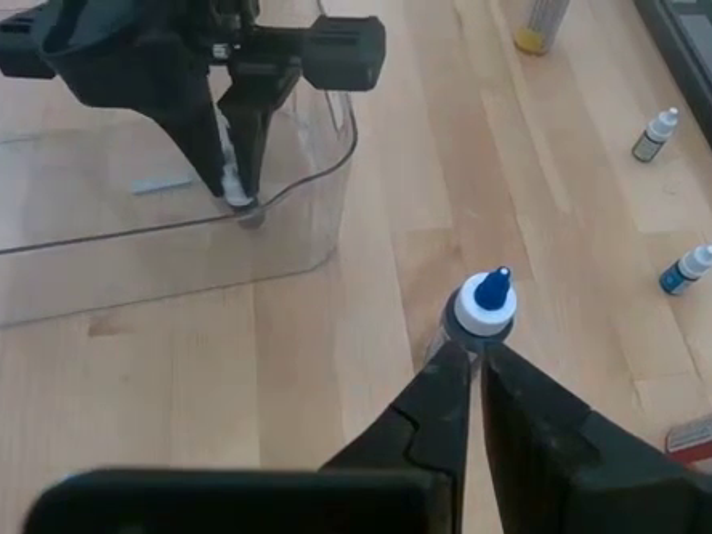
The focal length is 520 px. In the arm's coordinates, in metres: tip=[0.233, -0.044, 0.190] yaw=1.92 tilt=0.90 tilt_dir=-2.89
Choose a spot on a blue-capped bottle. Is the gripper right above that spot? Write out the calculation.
Blue-capped bottle: at (688, 270)
Going straight down, the gripper lands at: (402, 507)
Error right in the image ~ 0.182 m
Error up in the image ~ 0.143 m
Image right, in the arm's axes = (cos(yaw), sin(yaw)) = (cos(1.92), sin(1.92)) = (-0.342, 0.940)
Image up, in the arm's axes = (-sin(yaw), cos(yaw)) = (-0.940, -0.342)
Move = error right * image right + error up * image up = 0.182 * (-0.342, 0.940) + 0.143 * (-0.940, -0.342) = (-0.197, 0.122) m
Goal = tip + move = (0.233, -0.044) + (-0.197, 0.122) = (0.036, 0.078) m
Distance to move = sqrt((-0.197)**2 + 0.122**2) = 0.232 m
Lined up (within 0.02 m)? 0.232 >= 0.02, so no
